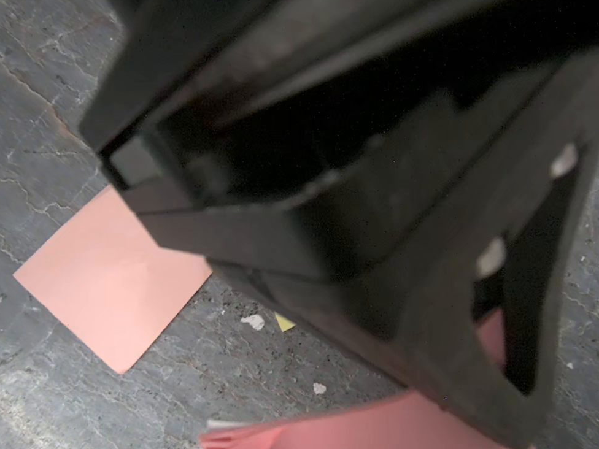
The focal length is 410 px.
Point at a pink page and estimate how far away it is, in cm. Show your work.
Pixel: (115, 286)
Endpoints: (62, 226), (168, 324)
Size in the image = √((168 - 62)² + (324 - 226)²) = 144 px
Actual size ≈ 7.4 cm
Depth = focal length × actual size / size in the image = 410 × 7.4 / 144 = 21.1 cm
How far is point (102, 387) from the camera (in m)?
0.216
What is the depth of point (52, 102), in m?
0.228
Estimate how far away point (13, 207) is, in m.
0.218
